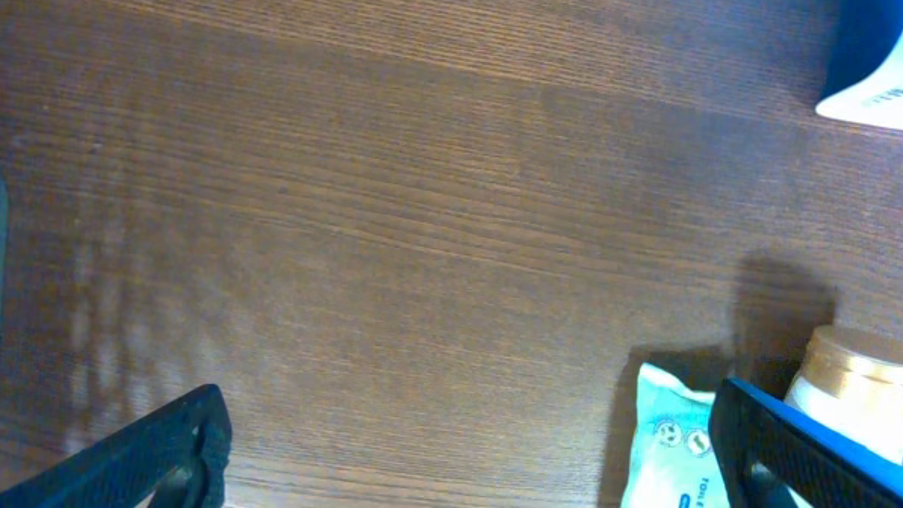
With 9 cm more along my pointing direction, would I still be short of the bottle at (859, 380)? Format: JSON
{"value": true}
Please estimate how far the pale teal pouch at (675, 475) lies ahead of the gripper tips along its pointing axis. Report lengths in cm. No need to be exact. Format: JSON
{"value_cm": 11}
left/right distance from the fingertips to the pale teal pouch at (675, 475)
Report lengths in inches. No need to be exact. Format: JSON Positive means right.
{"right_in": 4}
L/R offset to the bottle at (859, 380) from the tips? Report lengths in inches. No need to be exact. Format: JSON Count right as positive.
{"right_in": 8}
